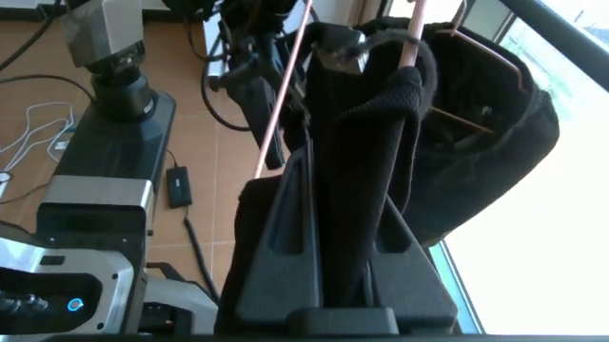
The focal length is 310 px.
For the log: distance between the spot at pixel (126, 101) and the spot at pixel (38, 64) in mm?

1972

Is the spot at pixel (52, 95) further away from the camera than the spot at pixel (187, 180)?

yes

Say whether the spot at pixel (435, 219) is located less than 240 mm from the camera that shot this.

no

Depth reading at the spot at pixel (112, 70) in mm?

473

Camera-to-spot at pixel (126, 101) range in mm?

512

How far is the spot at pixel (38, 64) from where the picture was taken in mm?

1861

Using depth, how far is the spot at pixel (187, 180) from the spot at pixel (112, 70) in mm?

1022

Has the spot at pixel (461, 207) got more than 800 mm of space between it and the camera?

no

